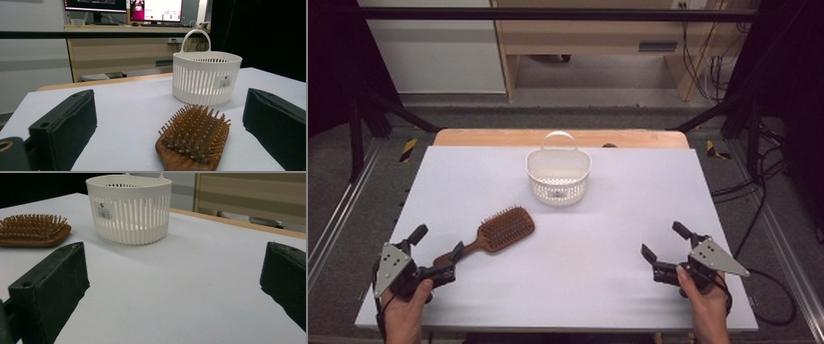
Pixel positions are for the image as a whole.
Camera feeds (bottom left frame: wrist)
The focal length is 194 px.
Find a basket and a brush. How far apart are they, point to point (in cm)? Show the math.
Basket: at (129, 207), depth ≈ 30.0 cm
Brush: at (27, 231), depth ≈ 32.5 cm
Gap in the image plane ≈ 17.9 cm
Depth gap = 32.5 − 30.0 = 2.5 cm
Straight-line distance = √(gap in the image plane² + depth gap²) = √(17.9² + 2.5²) = 18.1 cm
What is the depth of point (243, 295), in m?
0.220
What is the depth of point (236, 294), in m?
0.221
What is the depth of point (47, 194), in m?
1.418
